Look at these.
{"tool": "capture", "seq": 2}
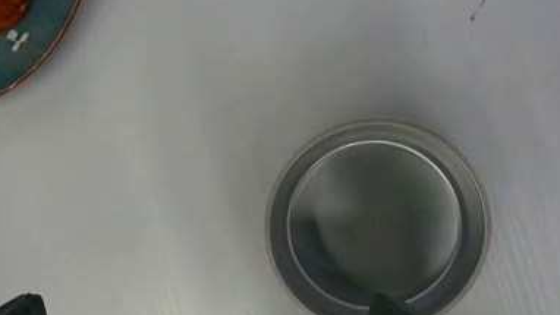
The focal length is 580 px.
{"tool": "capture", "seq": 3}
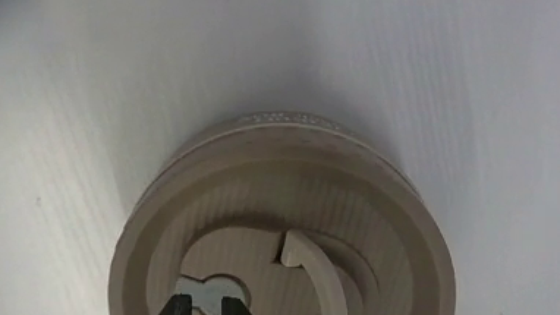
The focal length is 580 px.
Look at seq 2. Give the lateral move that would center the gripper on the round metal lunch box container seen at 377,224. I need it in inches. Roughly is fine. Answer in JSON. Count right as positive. {"right_in": 4}
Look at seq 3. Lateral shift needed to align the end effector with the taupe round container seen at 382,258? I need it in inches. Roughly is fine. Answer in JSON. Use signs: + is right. {"right_in": 2}
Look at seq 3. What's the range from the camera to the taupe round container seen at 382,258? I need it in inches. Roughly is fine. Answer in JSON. {"estimate_in": 7}
